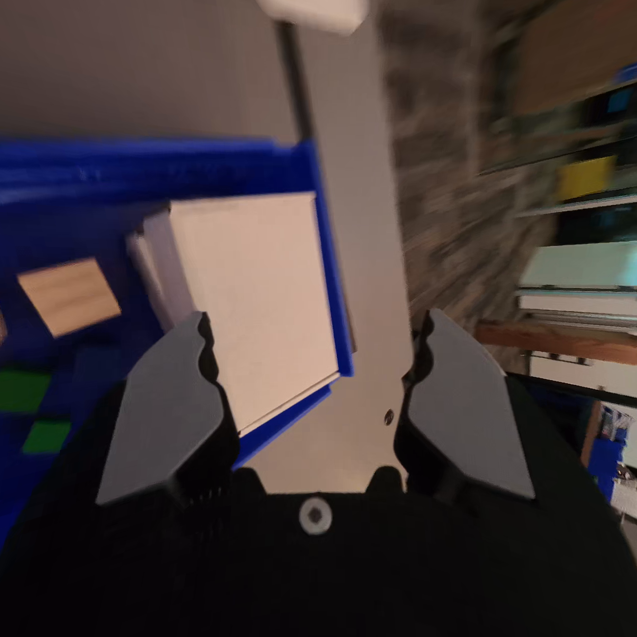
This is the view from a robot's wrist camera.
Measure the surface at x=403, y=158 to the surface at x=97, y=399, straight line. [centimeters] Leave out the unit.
185.4
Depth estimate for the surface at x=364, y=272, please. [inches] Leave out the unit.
17.2
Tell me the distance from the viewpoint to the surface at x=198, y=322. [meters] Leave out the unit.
0.112
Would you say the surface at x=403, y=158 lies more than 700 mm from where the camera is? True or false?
True.
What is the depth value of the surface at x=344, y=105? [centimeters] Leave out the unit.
36.2
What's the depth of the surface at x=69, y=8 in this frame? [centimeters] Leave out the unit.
19.1
